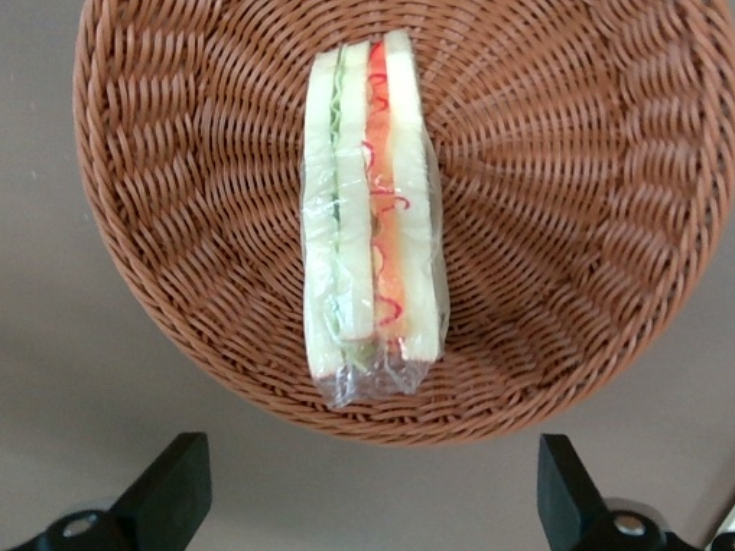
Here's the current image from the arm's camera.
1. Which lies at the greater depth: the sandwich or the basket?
the basket
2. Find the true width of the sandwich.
about 5.5 cm
